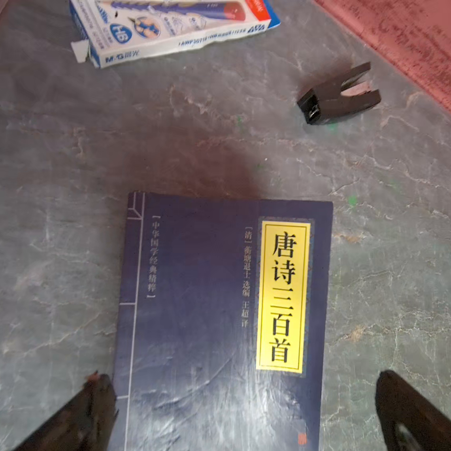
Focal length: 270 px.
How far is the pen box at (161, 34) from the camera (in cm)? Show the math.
Real size ≈ 16.9 cm
Opposite edges: (82, 34), (256, 34)
Apparent size = 256 - 82 = 174 px
Depth = focal length * real size / apparent size = 270 * 16.9 / 174 = 26.2 cm
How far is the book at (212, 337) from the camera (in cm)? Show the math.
Real size ≈ 13.2 cm
Opposite edges: (116, 332), (324, 344)
Apparent size = sqrt((324 - 116)^2 + (344 - 332)^2) = 208 px
Depth = focal length * real size / apparent size = 270 * 13.2 / 208 = 17.1 cm
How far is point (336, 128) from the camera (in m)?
0.32
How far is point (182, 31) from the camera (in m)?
0.24
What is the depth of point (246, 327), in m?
0.18
